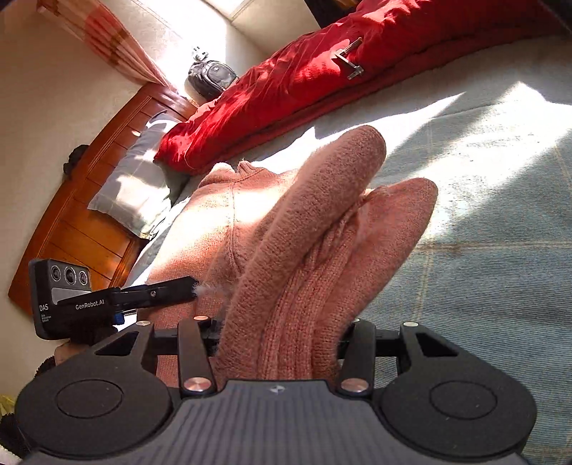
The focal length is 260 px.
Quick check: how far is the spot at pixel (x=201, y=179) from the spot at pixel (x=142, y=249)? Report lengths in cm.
48.2 cm
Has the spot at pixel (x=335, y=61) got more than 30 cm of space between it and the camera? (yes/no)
yes
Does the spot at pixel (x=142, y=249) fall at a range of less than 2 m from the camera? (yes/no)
yes
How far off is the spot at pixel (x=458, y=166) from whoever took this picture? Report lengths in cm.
22.3 cm
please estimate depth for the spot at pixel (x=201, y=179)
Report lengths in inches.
40.1 in
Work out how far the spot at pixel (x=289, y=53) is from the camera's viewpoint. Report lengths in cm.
69.4 cm
